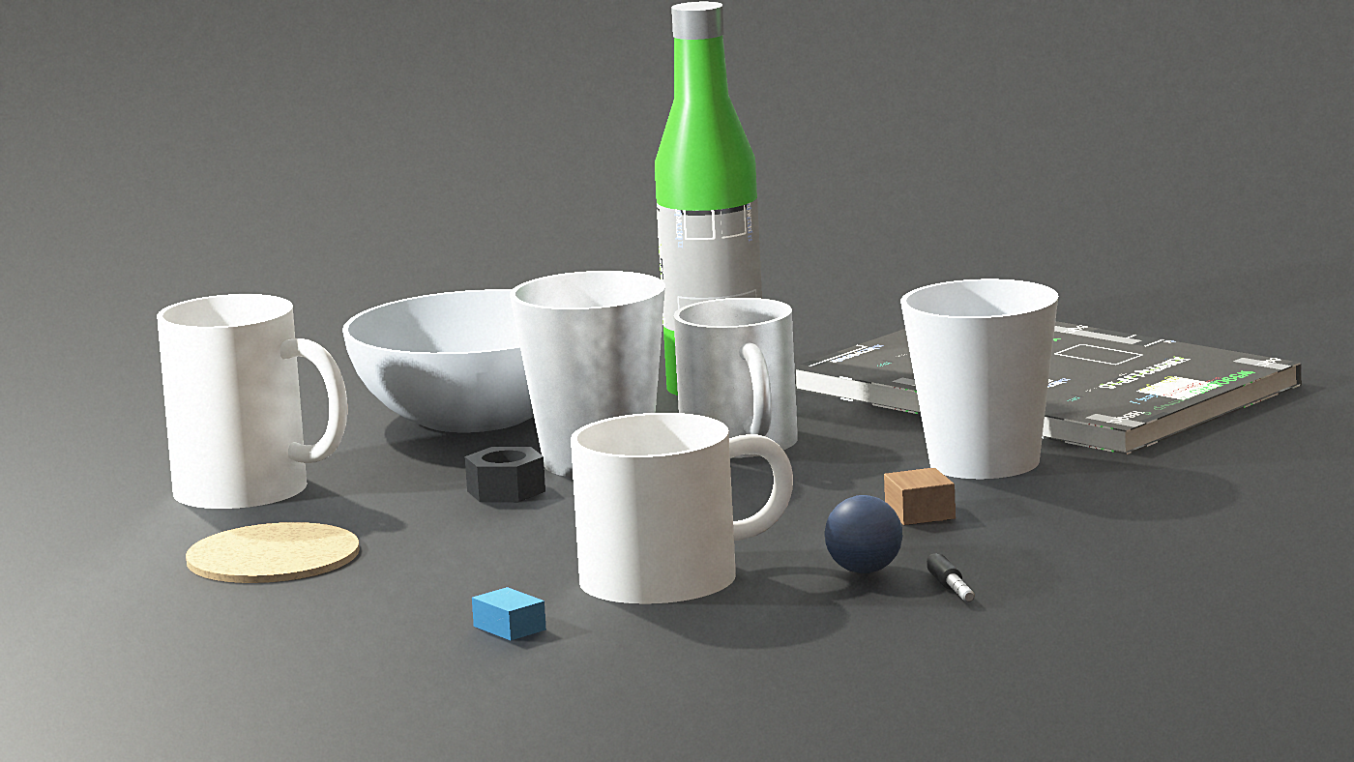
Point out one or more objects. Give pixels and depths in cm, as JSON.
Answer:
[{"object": "bottle", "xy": [704, 180], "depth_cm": 231.1}, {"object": "bowl", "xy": [444, 378], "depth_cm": 225.5}]

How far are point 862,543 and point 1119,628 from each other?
15.0 centimetres

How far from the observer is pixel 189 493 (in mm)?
2188

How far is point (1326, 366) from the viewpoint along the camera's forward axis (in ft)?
7.690

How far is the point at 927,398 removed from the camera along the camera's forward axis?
216.0 cm

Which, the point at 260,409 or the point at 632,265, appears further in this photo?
the point at 632,265

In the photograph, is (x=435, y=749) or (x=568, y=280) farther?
(x=568, y=280)

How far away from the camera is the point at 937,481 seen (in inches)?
82.40

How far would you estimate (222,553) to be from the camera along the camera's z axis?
2.087m

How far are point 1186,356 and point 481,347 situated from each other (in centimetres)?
42.3

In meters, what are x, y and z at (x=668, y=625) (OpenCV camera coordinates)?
(-0.004, 0.121, 1.949)

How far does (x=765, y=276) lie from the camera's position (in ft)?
8.640

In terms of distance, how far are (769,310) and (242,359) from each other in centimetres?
30.9

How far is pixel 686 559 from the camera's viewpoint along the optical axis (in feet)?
6.495

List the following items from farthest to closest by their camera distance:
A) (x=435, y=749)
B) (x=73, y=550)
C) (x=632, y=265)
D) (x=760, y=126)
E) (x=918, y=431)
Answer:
(x=760, y=126) → (x=632, y=265) → (x=918, y=431) → (x=73, y=550) → (x=435, y=749)

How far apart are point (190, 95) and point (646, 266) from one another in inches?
31.70

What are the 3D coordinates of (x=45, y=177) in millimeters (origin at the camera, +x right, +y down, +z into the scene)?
(-490, -158, 3063)

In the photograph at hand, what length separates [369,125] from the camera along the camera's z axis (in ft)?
10.482
